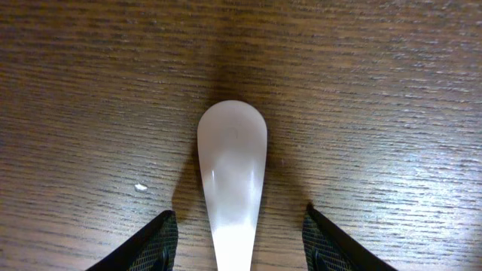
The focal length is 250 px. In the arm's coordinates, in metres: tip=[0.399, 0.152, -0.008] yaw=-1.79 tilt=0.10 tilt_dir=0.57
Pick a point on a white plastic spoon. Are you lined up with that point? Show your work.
White plastic spoon: at (232, 173)
Where the gripper would land: (239, 222)
Offset right in the picture ~ -0.002 m
Offset up in the picture ~ 0.026 m
Picture right, in the arm's axes = (cos(yaw), sin(yaw)) = (cos(-1.79), sin(-1.79)) = (-0.217, -0.976)
Picture up, in the arm's axes = (-sin(yaw), cos(yaw)) = (0.976, -0.217)
Move = offset right * picture right + offset up * picture up = -0.002 * (-0.217, -0.976) + 0.026 * (0.976, -0.217) = (0.026, -0.004) m
New position = tip + move = (0.399, 0.152) + (0.026, -0.004) = (0.425, 0.148) m
Length of the move = sqrt(0.026**2 + (-0.004)**2) = 0.026 m
Lined up (within 0.02 m)? 0.026 >= 0.02, so no
